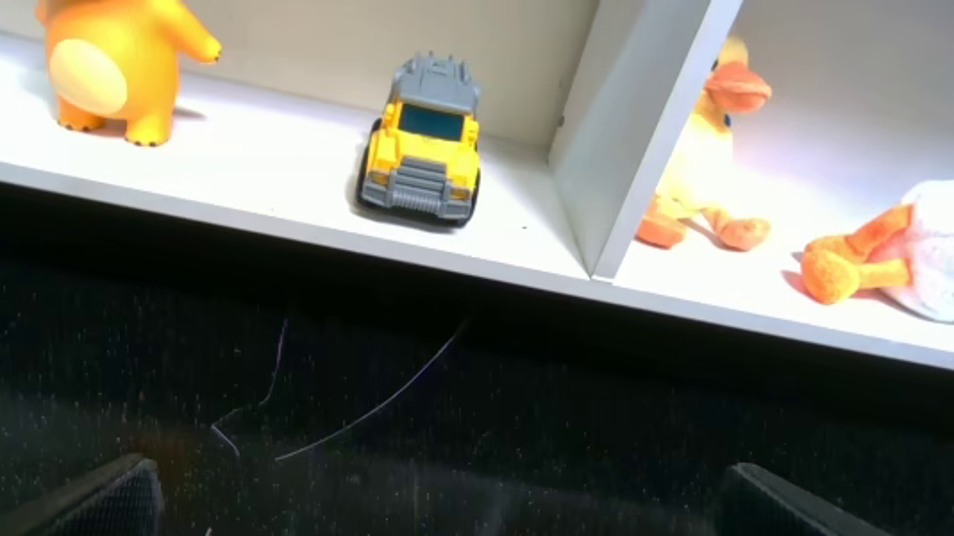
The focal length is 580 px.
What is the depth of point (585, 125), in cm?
36.2
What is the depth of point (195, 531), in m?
0.251
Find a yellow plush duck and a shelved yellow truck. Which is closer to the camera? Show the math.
Yellow plush duck: at (697, 177), depth ≈ 34.5 cm
Shelved yellow truck: at (420, 172), depth ≈ 27.9 cm
Comparison: 27.9 < 34.5
Closer to the camera: shelved yellow truck
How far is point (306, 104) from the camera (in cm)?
42.7
